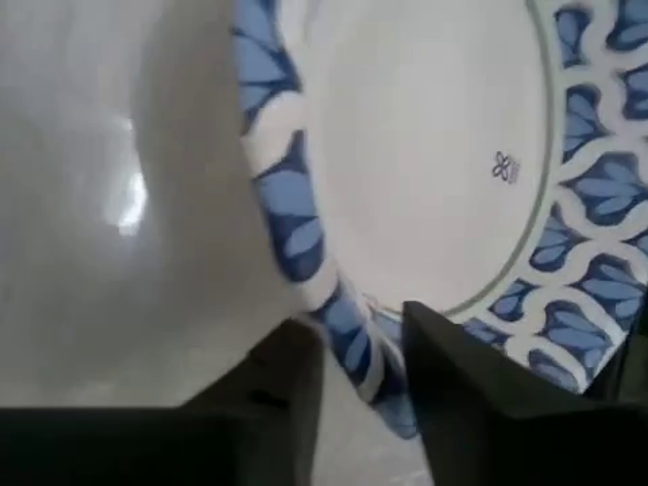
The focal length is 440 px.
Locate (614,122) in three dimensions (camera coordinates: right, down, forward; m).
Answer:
(0.123, -0.051, 0.184)

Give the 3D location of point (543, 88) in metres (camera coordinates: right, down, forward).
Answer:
(0.096, -0.068, 0.191)

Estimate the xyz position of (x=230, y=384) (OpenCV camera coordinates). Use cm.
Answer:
(-1.4, 2.1, 6.4)

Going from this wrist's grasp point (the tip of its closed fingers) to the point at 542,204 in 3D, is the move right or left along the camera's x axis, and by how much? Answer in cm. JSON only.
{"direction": "right", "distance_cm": 8.9}

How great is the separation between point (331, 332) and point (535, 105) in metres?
0.160

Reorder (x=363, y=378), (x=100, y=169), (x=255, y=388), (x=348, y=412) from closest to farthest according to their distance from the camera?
(x=255, y=388), (x=363, y=378), (x=100, y=169), (x=348, y=412)

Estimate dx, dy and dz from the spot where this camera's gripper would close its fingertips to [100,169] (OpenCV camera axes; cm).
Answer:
(-7.9, -4.2, 2.5)

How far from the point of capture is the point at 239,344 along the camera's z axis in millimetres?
163

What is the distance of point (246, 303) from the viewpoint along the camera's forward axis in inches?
6.49

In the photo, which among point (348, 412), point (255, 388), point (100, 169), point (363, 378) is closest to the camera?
point (255, 388)

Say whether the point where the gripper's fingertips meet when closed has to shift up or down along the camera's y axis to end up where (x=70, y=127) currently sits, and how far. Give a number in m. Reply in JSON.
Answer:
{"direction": "up", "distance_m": 0.054}

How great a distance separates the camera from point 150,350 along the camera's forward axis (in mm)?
145

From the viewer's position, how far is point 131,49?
0.135 m

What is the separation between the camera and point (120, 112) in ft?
0.446

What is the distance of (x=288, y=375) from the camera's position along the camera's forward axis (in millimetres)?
66

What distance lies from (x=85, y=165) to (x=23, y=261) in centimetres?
3.3

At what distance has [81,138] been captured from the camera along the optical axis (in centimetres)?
13.0

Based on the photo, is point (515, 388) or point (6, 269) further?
point (6, 269)

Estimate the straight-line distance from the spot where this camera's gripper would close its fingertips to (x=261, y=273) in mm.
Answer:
67

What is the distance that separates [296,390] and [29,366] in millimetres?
103

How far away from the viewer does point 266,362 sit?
2.77 inches

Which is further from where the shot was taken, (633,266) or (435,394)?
(633,266)

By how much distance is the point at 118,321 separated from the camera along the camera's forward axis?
0.455ft

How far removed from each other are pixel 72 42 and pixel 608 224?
208mm

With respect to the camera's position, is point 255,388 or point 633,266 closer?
point 255,388

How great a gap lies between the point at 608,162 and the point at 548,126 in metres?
0.029

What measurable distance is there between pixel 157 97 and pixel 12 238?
0.061m
